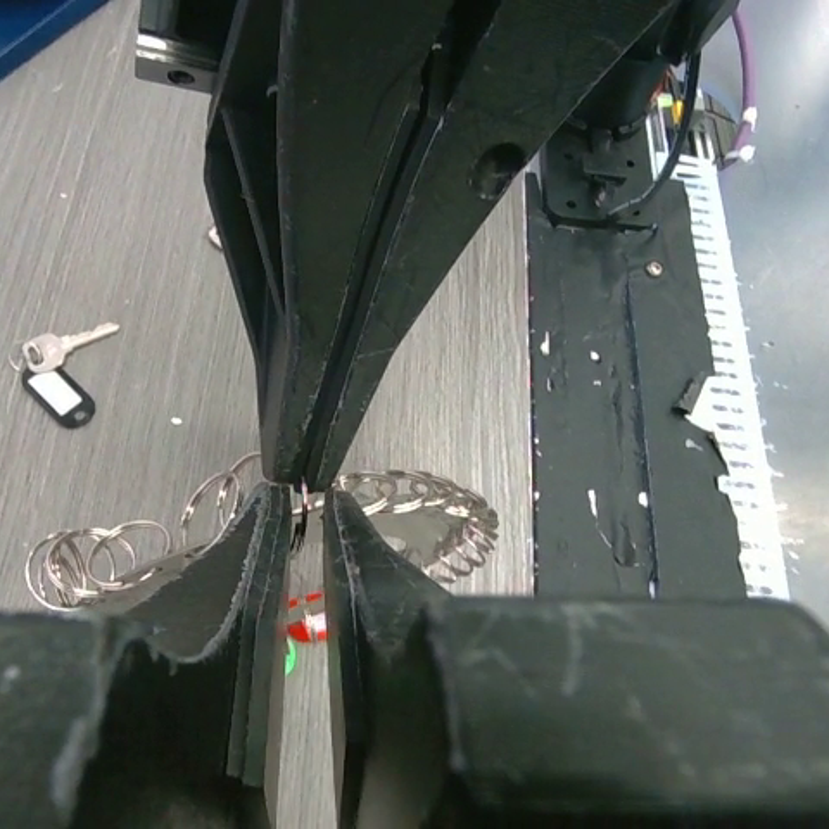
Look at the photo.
Does a leftward translation of the gripper move it toward the black-tagged key at [54, 389]? Reply YES or NO. YES
answer left or right: which way must the silver key at [44, 353] move to be horizontally centred in the image? Right
